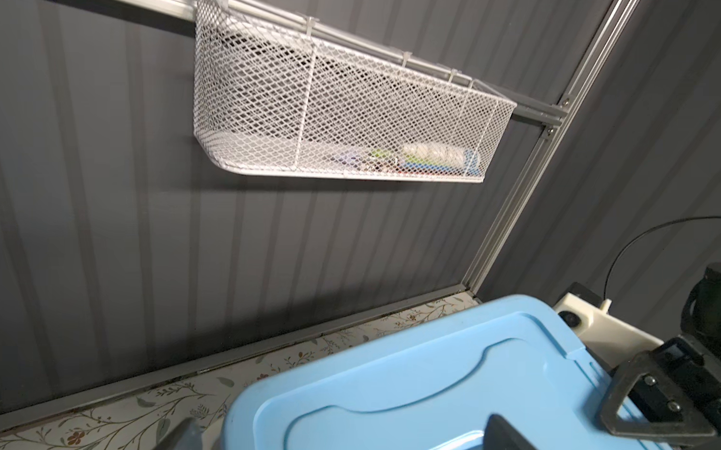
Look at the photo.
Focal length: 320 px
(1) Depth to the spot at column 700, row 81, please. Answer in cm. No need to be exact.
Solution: Around 62 cm.
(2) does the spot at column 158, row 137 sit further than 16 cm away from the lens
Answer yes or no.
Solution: yes
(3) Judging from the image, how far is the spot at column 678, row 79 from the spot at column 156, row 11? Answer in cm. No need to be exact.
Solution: Estimated: 84 cm.
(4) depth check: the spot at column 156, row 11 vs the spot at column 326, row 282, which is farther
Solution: The spot at column 326, row 282 is more distant.
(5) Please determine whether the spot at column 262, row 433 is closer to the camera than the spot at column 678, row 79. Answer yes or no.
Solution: yes
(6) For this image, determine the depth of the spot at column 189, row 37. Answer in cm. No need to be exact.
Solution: About 32 cm from the camera.
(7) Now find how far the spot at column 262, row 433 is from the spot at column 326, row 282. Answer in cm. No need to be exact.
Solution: It comes to 39 cm.
